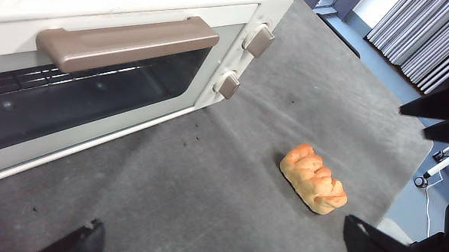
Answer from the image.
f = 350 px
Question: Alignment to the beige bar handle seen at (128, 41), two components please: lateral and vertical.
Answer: Left: 0.063 meters / up: 0.054 meters

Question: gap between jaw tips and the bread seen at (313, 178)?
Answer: 0.381 meters

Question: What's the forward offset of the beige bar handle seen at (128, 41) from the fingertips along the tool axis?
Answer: 0.129 meters

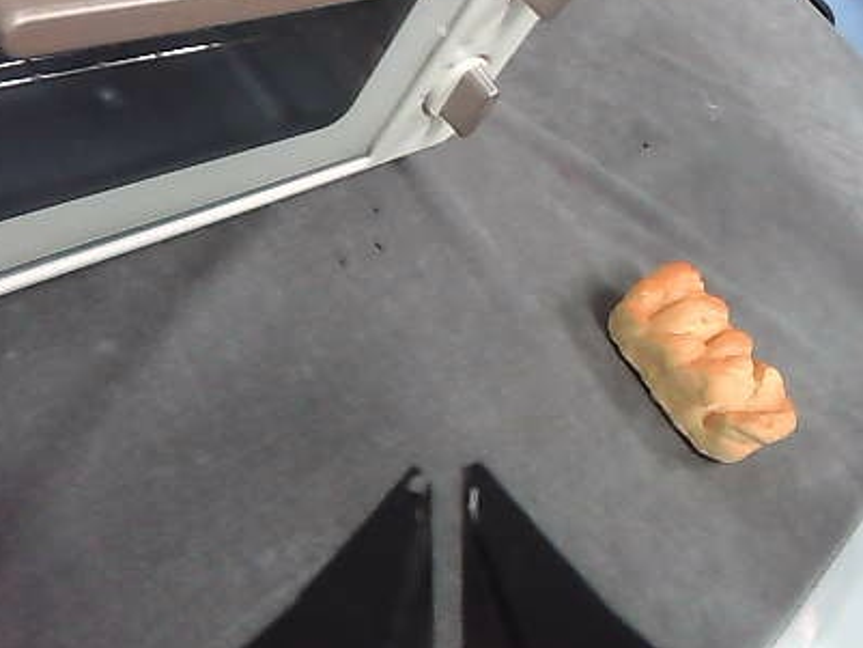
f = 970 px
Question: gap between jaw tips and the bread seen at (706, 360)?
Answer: 0.382 meters

